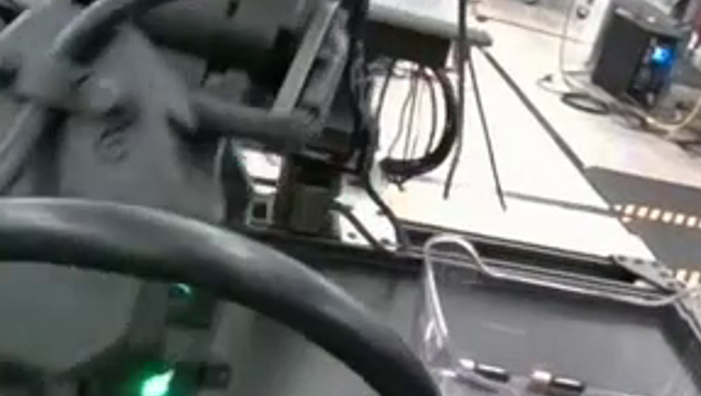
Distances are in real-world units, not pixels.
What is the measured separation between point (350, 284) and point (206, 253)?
1.969 feet

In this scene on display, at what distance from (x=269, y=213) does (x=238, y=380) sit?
21.3 centimetres

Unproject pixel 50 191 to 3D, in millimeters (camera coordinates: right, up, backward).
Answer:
(-63, 1, -176)

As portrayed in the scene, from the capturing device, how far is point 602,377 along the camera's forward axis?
636 millimetres

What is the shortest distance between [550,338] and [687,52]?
193.91 inches

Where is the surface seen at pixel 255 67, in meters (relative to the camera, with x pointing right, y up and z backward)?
(-0.027, 0.037, -0.239)

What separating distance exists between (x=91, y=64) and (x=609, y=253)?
0.725 m

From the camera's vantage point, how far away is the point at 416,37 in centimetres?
107.6

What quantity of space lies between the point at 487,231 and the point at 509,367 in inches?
8.70

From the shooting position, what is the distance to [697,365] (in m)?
0.673

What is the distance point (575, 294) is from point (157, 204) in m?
0.630

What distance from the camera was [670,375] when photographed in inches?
26.18

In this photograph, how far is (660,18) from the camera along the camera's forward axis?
4.998 m

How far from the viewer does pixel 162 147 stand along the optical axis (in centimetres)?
18.3

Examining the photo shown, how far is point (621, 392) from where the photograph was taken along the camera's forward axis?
0.623 metres

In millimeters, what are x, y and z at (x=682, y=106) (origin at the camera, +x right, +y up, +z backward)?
(2196, 601, -5189)

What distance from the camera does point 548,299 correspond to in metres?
0.741

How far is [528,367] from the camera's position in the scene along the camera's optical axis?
62.7cm
